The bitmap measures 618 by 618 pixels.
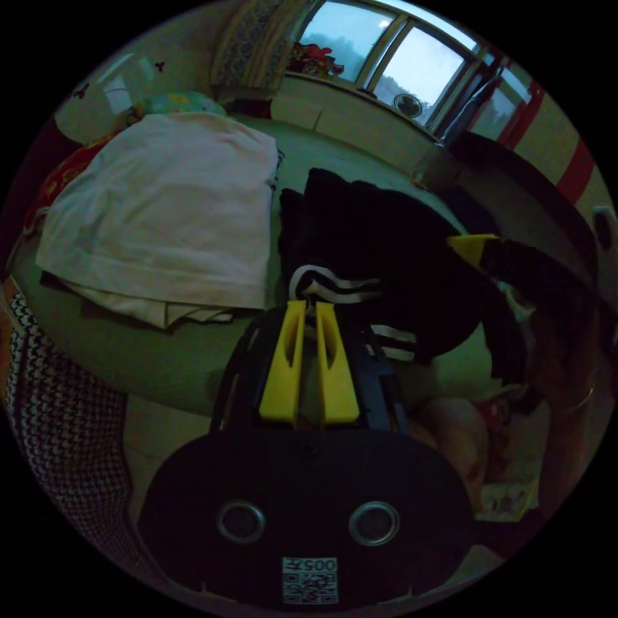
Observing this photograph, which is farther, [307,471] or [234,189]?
[234,189]

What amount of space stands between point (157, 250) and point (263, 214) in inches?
6.83

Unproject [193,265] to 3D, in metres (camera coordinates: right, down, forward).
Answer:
(-0.154, -0.065, 0.200)

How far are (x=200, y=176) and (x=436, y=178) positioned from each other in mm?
2339

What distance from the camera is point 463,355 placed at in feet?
1.253

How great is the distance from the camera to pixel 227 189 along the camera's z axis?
0.225m

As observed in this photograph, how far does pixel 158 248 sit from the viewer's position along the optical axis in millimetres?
172

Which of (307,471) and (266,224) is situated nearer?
(307,471)

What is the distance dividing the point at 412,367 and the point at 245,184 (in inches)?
17.94

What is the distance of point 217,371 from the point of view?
23.2cm

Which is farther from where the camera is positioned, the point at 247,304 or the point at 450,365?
the point at 450,365

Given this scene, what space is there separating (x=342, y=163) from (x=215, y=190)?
85.3 cm

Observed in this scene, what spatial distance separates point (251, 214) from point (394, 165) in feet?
6.629

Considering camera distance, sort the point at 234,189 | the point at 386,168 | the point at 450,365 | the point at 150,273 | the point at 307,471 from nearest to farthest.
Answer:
the point at 307,471 → the point at 150,273 → the point at 234,189 → the point at 450,365 → the point at 386,168

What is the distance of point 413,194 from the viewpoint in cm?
95.5

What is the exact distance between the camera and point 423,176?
1.404 m

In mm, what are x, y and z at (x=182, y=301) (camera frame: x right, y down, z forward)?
(-168, -18, 200)

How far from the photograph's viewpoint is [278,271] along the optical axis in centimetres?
31.4

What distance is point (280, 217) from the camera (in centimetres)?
36.9

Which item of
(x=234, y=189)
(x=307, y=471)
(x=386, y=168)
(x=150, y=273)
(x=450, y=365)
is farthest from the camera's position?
(x=386, y=168)

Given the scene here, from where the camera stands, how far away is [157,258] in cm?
17.3

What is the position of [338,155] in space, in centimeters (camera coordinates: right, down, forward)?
(15.3, -93.9, 81.4)

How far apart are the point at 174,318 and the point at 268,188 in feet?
0.902
